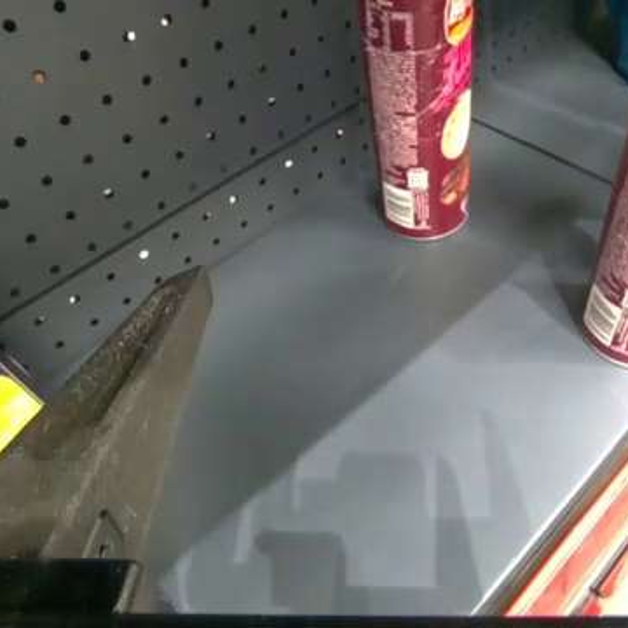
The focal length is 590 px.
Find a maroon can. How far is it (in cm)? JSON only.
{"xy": [416, 32], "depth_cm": 29.9}
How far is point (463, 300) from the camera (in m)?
0.38
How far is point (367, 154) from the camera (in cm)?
46.6
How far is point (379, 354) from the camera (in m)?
0.36
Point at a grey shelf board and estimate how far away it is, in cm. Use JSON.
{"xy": [412, 412], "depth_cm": 33.4}
